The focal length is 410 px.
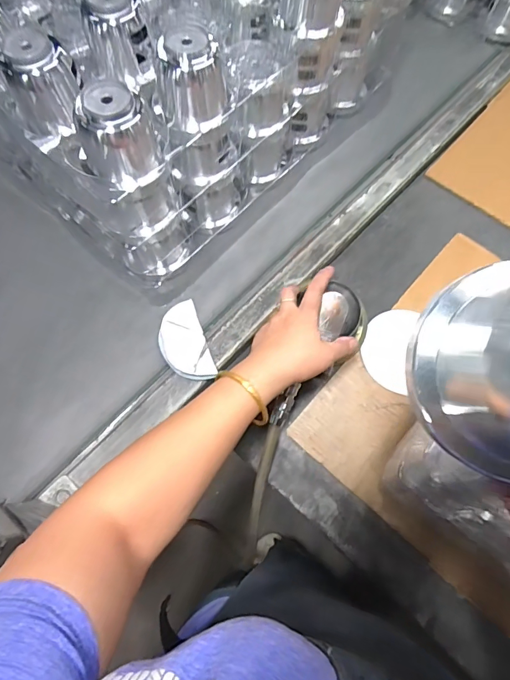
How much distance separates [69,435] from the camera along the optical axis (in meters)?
0.493

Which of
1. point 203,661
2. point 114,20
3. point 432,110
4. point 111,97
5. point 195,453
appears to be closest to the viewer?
point 203,661

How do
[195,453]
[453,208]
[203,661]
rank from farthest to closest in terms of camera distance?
[453,208] > [195,453] > [203,661]

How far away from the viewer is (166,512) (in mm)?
313

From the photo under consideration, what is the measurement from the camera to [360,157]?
658 mm

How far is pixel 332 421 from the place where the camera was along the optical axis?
509 millimetres

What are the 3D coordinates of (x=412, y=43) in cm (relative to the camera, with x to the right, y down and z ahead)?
(29.3, -55.0, 75.3)

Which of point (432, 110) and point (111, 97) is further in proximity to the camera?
point (432, 110)

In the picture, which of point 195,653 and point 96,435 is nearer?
point 195,653

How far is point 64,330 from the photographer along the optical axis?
0.537m

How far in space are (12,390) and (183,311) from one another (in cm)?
23.5

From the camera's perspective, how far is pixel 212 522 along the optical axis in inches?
45.11

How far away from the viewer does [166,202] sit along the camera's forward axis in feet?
1.618

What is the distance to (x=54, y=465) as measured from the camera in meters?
0.482

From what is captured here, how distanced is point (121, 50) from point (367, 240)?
398 millimetres

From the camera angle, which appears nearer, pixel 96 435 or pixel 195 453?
pixel 195 453

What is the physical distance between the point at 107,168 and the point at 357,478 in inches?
17.39

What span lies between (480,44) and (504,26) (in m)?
0.052

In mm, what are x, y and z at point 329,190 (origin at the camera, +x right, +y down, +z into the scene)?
(116, -231, 629)

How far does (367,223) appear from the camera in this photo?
0.614 m

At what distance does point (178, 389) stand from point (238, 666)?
0.347 m

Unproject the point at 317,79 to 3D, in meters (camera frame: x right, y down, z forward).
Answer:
(0.089, -0.367, 0.571)

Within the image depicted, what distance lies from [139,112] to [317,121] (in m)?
0.356
